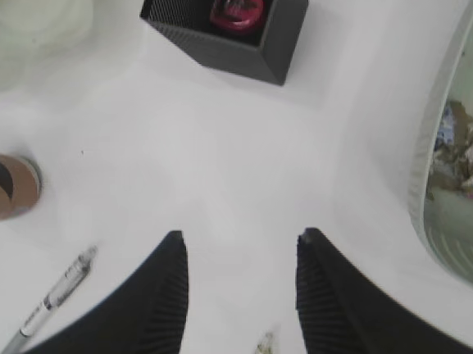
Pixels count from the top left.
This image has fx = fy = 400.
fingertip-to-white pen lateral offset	left by 130 mm
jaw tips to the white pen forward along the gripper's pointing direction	169 mm
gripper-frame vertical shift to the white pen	down by 150 mm
